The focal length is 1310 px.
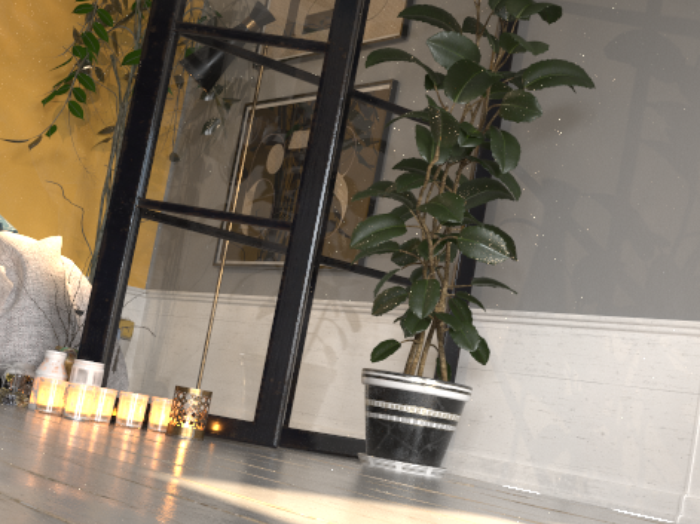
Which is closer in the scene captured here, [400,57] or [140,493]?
[140,493]

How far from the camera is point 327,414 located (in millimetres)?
4473

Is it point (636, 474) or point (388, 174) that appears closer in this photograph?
point (636, 474)

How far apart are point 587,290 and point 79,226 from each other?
10.9 ft

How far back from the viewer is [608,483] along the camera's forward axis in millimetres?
4005

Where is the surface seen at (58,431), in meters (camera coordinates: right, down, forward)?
(-0.63, 0.37, 2.93)

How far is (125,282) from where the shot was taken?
4.02 m

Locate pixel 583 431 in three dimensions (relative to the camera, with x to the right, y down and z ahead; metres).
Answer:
(0.75, 0.54, 4.16)

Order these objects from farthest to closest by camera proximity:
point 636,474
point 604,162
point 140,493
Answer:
point 604,162, point 636,474, point 140,493

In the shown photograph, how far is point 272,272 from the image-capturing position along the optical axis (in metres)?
3.93

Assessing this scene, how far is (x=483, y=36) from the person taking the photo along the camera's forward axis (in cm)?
444

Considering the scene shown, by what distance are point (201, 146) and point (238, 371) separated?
0.69 m

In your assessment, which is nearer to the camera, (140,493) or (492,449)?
(140,493)

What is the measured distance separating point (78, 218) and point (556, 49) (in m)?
3.02

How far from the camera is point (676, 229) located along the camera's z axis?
4.02m

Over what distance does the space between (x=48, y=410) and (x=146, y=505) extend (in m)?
2.27

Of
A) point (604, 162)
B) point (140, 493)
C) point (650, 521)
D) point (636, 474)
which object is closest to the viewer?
point (140, 493)

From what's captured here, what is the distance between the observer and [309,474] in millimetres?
2912

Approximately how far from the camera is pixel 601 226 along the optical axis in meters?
4.31

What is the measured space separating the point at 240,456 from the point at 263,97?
127 centimetres

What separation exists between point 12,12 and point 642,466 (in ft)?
13.5

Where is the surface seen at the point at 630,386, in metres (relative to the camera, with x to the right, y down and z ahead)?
(0.88, 0.39, 4.03)

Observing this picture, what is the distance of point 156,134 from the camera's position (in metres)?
4.07
